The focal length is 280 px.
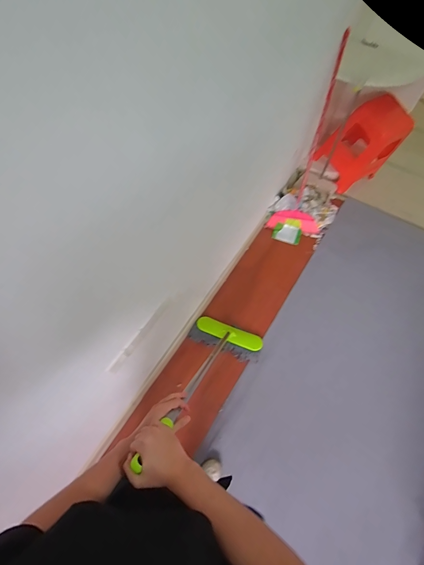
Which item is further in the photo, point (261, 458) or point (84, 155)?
point (261, 458)

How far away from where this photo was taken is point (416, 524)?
4.050 ft

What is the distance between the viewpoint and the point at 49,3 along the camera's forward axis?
0.34 metres

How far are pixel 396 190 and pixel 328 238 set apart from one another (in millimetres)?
731

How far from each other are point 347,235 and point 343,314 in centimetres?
51.2

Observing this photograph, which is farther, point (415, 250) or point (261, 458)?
point (415, 250)

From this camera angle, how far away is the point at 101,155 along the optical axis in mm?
573

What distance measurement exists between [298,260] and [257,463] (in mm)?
1142

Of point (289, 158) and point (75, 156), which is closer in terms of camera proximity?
point (75, 156)

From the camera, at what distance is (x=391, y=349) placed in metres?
1.62

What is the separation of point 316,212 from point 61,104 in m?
1.70

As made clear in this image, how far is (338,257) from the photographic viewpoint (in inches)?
72.53

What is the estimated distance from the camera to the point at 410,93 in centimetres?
166.1

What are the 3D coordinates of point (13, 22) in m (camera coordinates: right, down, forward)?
(-0.214, -0.281, 0.306)

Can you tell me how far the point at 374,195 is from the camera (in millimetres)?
2129

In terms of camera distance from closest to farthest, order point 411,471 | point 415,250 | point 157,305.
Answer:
point 157,305
point 411,471
point 415,250

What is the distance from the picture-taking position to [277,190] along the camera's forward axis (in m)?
1.76

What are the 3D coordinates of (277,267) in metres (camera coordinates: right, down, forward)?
(0.405, -0.091, 1.745)

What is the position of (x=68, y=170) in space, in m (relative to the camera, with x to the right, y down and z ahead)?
(-0.272, -0.212, 0.538)

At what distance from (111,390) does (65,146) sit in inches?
36.02

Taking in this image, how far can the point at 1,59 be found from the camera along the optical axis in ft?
1.05

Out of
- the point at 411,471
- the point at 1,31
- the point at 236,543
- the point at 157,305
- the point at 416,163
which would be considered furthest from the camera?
the point at 416,163

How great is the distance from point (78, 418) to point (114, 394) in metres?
0.18
